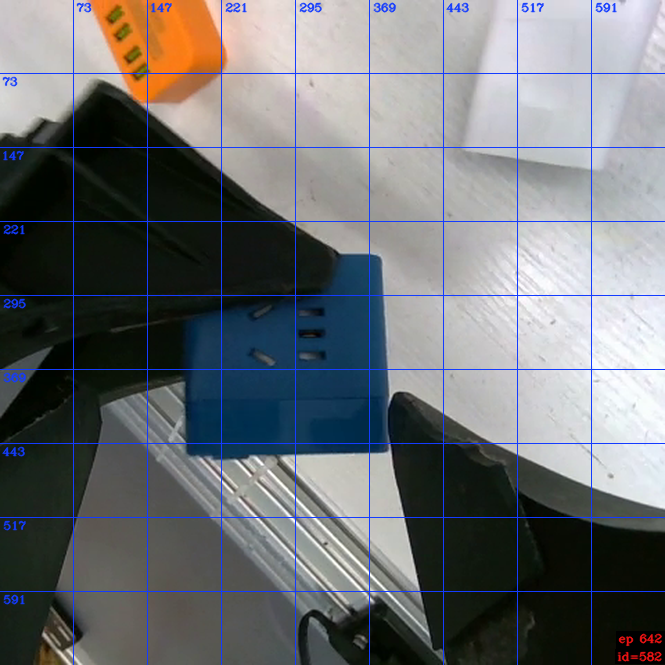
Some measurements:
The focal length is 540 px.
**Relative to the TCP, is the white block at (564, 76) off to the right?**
yes

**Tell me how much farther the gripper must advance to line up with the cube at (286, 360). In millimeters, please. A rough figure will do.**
11 millimeters

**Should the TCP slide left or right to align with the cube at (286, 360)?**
right

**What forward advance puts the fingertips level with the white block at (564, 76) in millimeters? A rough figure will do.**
116 millimeters

